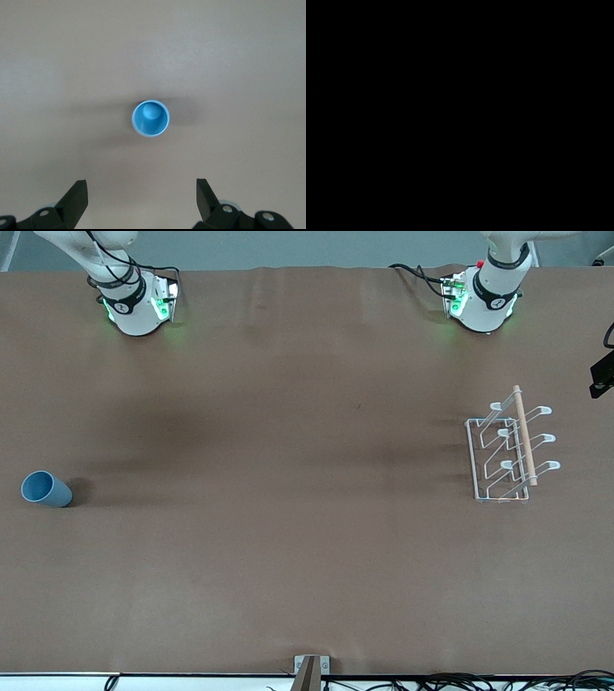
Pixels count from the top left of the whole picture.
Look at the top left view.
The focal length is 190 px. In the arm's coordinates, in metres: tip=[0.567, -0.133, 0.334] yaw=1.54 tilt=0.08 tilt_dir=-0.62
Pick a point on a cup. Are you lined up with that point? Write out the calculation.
Cup: at (150, 119)
Going straight down, the gripper lands at: (154, 114)
Gap right in the image: about -0.010 m
Gap up in the image: about -0.011 m
Image right, in the arm's axes = (cos(yaw), sin(yaw)) = (cos(1.54), sin(1.54)) = (0.031, 1.000)
Image up, in the arm's axes = (-sin(yaw), cos(yaw)) = (-1.000, 0.031)
Move = gap right * image right + gap up * image up = -0.010 * (0.031, 1.000) + (-0.011) * (-1.000, 0.031) = (0.011, -0.010) m
Goal = tip + move = (0.567, -0.133) + (0.011, -0.010) = (0.578, -0.143) m
Length of the move = sqrt(0.011^2 + (-0.010)^2) = 0.015 m
Lined up (within 0.02 m)? 0.015 < 0.02, so yes
